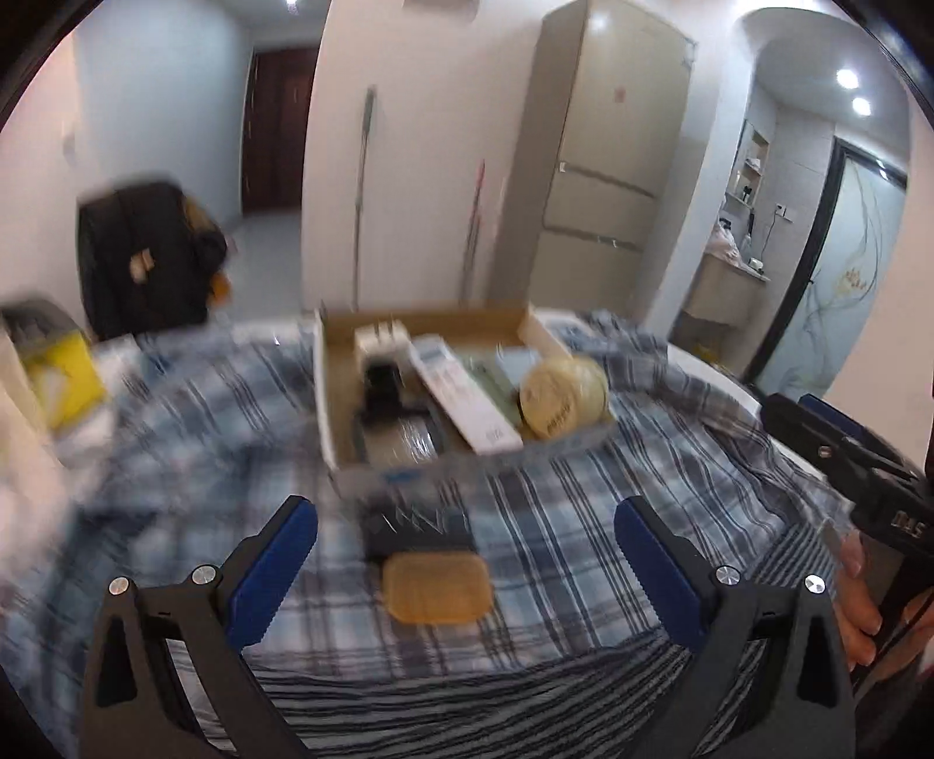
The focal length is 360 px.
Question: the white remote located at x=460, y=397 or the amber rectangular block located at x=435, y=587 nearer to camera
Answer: The amber rectangular block, it seems.

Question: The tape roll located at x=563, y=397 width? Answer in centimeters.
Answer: 7.8 cm or so.

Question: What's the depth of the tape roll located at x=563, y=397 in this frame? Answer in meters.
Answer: Maybe 0.280 m.

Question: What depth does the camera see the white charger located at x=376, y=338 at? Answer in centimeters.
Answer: Roughly 30.1 cm from the viewpoint.

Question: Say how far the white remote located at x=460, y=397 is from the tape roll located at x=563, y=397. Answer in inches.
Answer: Estimated: 3.4 in.

